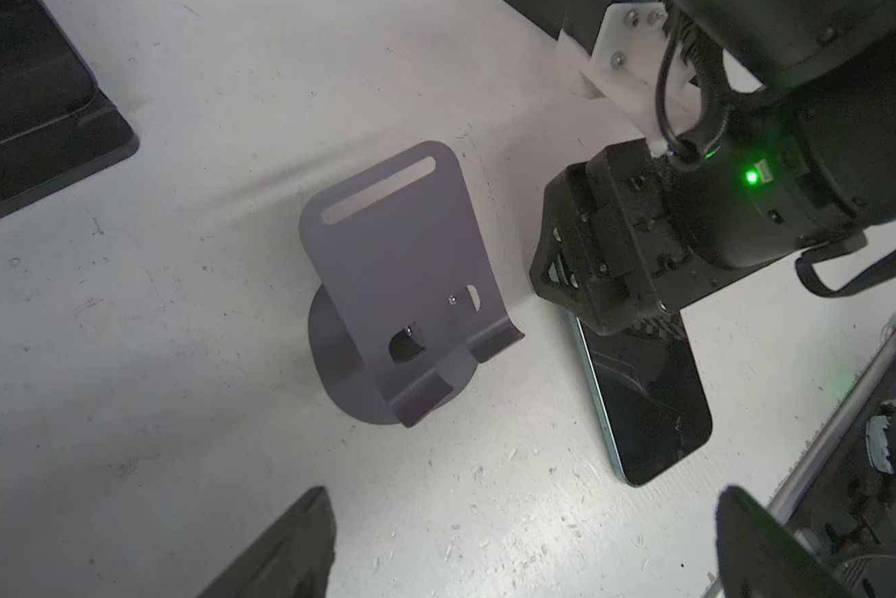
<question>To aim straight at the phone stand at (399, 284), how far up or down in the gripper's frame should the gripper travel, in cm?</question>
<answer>0.4 cm up</answer>
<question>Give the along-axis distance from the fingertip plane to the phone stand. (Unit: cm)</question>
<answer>roughly 7.9 cm</answer>
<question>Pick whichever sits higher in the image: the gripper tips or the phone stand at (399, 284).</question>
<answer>the phone stand at (399, 284)</answer>
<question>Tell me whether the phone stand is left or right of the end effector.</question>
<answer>left</answer>
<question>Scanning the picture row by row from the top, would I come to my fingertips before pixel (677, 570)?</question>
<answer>yes</answer>
